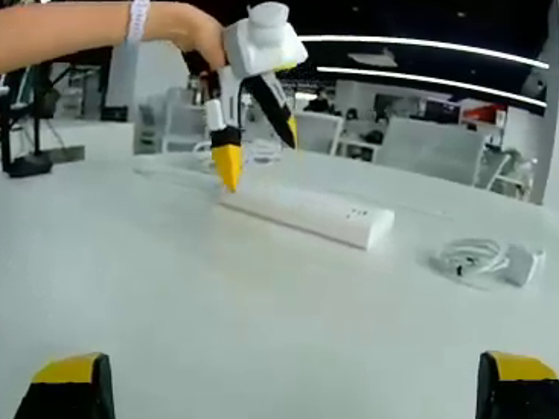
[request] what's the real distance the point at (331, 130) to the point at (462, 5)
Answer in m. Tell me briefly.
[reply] 2.33 metres or so.
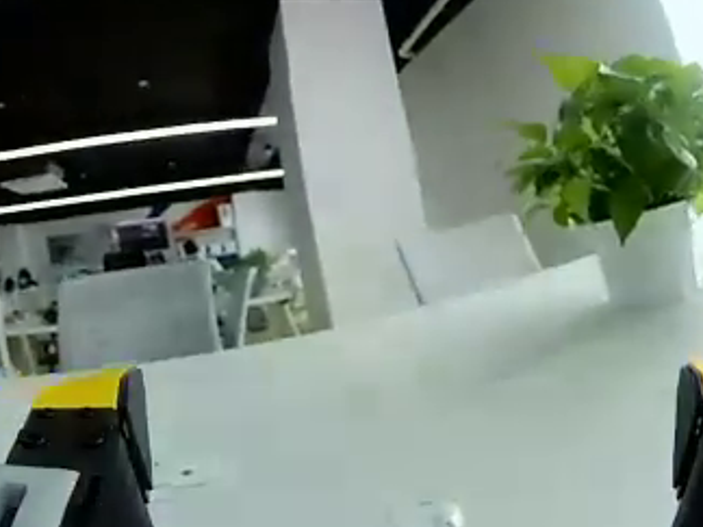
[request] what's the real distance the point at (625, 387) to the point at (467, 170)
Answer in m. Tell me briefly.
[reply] 2.45 metres or so.
